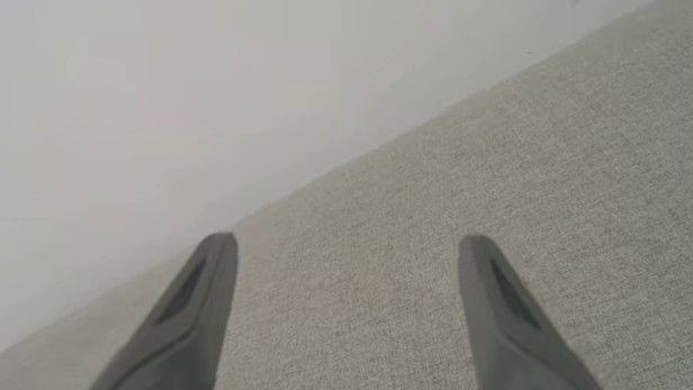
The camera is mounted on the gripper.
Operator: Depth of pixel <491, 220> from the viewer in centimeters? Reply in plain English.
Robot: The distance between the lens and pixel <491, 220> is 27.8 cm.
Operator: Depth of pixel <137, 152> from the viewer in centimeters? Reply in plain English.
Robot: The distance between the lens and pixel <137, 152> is 60.8 cm.
Operator: Depth of pixel <357, 360> from the viewer in centimeters? Reply in plain English.
Robot: The distance between the lens and pixel <357, 360> is 26.0 cm.
Operator: Depth of pixel <467, 92> from the viewer in centimeters? Reply in plain English.
Robot: The distance between the lens and pixel <467, 92> is 57.0 cm.
Operator: Depth of pixel <489, 338> from the viewer in centimeters? Reply in plain English.
Robot: The distance between the lens and pixel <489, 338> is 9.1 cm.
